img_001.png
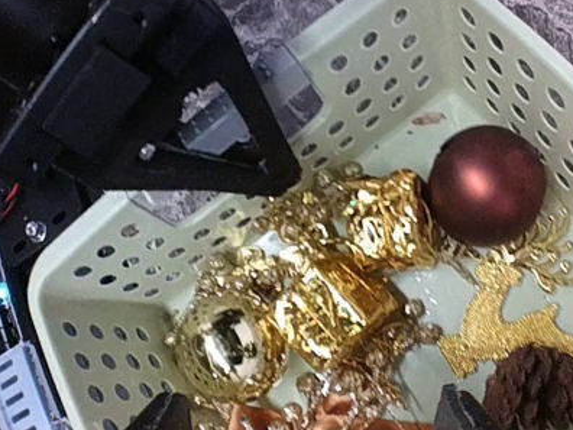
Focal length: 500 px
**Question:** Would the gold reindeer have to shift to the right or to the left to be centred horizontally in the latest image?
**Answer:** Left.

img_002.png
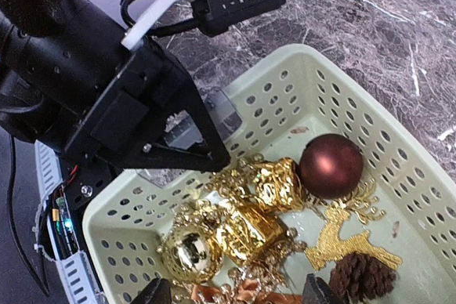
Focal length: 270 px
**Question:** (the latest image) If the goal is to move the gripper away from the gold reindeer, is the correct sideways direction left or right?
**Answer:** Left.

